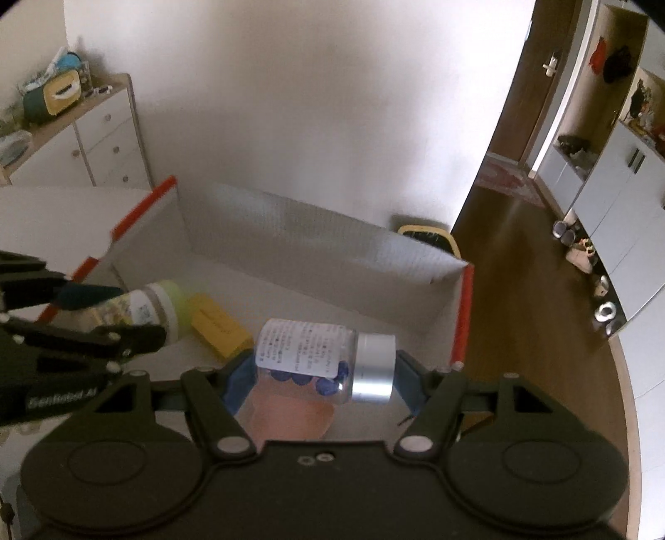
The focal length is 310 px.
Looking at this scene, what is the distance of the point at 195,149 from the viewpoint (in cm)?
102.0

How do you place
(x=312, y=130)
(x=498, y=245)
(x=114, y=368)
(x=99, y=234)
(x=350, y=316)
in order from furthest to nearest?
1. (x=498, y=245)
2. (x=312, y=130)
3. (x=99, y=234)
4. (x=350, y=316)
5. (x=114, y=368)

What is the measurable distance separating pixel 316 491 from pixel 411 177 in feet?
3.558

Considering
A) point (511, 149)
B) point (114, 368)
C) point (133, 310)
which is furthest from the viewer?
point (511, 149)

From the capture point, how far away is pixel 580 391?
1.017 metres

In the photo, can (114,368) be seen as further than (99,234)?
No

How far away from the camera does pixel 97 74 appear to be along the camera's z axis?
73.0 cm

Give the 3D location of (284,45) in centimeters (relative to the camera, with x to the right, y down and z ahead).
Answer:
(-11.6, -69.5, 70.1)

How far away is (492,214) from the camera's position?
5.682 feet

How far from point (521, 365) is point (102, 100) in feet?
6.179

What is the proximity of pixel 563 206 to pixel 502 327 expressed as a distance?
1.366 metres

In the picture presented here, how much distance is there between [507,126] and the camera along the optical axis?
2.011 meters

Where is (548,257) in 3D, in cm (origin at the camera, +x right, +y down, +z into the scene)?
(138.4, -16.2, 154.7)

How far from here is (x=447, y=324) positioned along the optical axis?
22.3 cm

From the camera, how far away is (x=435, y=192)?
1033 mm

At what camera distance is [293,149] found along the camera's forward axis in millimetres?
988

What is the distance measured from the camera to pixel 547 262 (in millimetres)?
1522

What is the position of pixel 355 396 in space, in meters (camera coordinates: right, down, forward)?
(0.013, 0.047, 0.123)

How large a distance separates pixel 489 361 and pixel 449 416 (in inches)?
49.22

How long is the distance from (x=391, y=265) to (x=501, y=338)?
119.3 centimetres

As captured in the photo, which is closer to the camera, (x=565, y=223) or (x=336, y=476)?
(x=336, y=476)

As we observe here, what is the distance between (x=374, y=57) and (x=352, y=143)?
30.8 centimetres

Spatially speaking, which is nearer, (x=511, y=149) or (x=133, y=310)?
(x=133, y=310)
